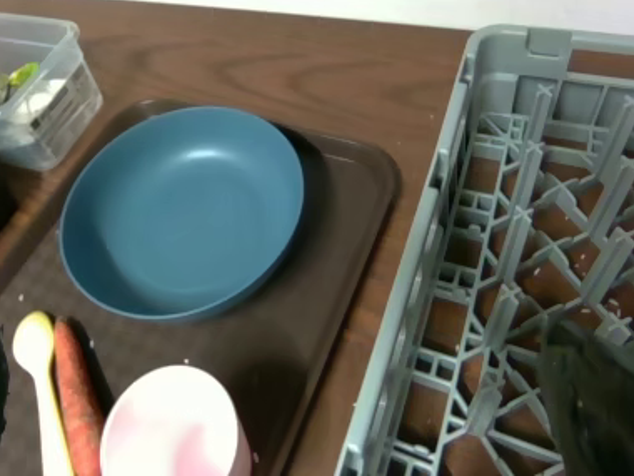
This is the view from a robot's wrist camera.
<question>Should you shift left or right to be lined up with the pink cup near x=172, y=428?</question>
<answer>Left.</answer>
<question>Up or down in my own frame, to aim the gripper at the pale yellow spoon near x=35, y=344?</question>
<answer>Down.</answer>
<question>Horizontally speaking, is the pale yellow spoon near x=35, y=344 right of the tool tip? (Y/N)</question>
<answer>N.</answer>
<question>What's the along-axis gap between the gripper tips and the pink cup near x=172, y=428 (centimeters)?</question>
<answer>13.5 centimeters.</answer>
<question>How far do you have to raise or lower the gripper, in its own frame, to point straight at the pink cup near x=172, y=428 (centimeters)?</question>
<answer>17.5 centimeters down.</answer>
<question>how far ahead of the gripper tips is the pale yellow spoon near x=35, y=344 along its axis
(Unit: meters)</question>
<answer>0.257 meters.</answer>
